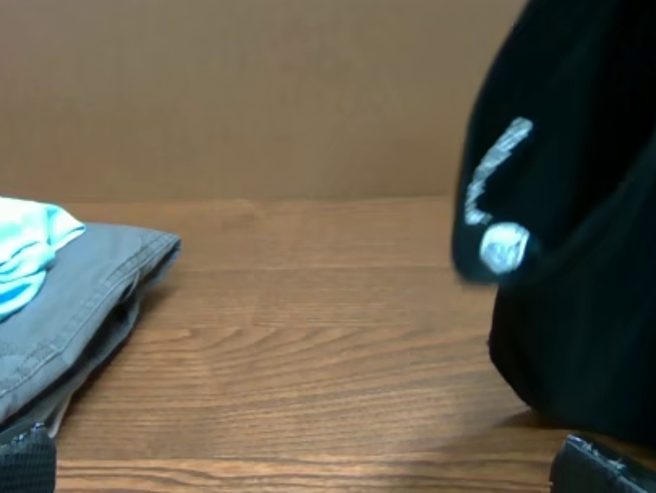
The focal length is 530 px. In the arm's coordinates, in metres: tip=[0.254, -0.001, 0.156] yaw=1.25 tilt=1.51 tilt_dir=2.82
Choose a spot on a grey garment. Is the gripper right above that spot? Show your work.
Grey garment: pixel (34, 357)
Where the gripper would land: below the picture
Gap right in the picture: about -0.150 m
Gap up in the picture: about 0.159 m
Picture right, in the arm's axes = (cos(yaw), sin(yaw)) = (cos(1.25), sin(1.25)) = (0.315, 0.949)
Picture up, in the arm's axes = (-sin(yaw), cos(yaw)) = (-0.949, 0.315)
Move = gap right * picture right + gap up * picture up = -0.150 * (0.315, 0.949) + 0.159 * (-0.949, 0.315) = (-0.198, -0.092) m
Target = tip + move = (0.254, -0.001) + (-0.198, -0.092) = (0.056, -0.093) m
Distance to move = sqrt((-0.198)^2 + (-0.092)^2) = 0.218 m
Lined up (within 0.02 m)? 0.218 >= 0.02, so no
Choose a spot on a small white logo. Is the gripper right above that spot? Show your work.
Small white logo: pixel (506, 239)
Where the gripper would land: below the picture
Gap right in the picture: about 0.063 m
Gap up in the picture: about 0.082 m
Picture right, in the arm's axes = (cos(yaw), sin(yaw)) = (cos(1.25), sin(1.25)) = (0.315, 0.949)
Picture up, in the arm's axes = (-sin(yaw), cos(yaw)) = (-0.949, 0.315)
Move = gap right * picture right + gap up * picture up = 0.063 * (0.315, 0.949) + 0.082 * (-0.949, 0.315) = (-0.058, 0.086) m
Target = tip + move = (0.254, -0.001) + (-0.058, 0.086) = (0.196, 0.085) m
Distance to move = sqrt((-0.058)^2 + 0.086^2) = 0.104 m
Lined up (within 0.02 m)? 0.104 >= 0.02, so no
